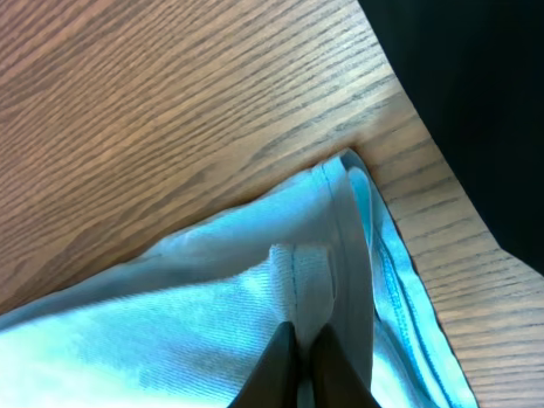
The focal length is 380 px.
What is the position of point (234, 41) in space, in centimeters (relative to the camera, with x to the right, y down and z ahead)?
(-1.6, -7.3, 17.2)

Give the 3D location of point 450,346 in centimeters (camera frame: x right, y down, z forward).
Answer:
(9.8, 7.8, 19.9)

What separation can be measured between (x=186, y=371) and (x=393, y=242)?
0.499 ft

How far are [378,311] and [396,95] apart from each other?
0.11 metres

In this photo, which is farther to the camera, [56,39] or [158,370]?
[158,370]

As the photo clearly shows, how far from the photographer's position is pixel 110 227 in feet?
0.84

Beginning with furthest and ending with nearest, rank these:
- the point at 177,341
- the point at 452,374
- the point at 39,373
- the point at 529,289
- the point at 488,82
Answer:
the point at 39,373
the point at 177,341
the point at 452,374
the point at 529,289
the point at 488,82

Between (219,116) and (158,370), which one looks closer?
(219,116)

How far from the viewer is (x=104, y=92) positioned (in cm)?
21.1

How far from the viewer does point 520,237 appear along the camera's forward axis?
0.15 metres

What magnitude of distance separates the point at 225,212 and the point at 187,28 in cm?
9.4

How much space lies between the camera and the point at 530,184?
14.4 centimetres

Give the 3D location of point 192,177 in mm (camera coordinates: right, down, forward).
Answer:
(-43, -15, 214)

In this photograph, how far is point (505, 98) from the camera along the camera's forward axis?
13.6 cm

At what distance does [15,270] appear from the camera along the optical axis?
317 mm

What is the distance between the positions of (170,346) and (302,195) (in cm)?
13.4

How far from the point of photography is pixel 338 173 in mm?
176

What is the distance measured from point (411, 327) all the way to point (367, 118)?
113 mm

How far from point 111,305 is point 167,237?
0.07 m

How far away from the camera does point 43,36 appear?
0.21 meters

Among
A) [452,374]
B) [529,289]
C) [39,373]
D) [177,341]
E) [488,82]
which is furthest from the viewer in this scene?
[39,373]

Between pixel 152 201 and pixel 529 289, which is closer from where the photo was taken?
pixel 529 289

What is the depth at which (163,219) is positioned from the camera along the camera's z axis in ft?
0.77
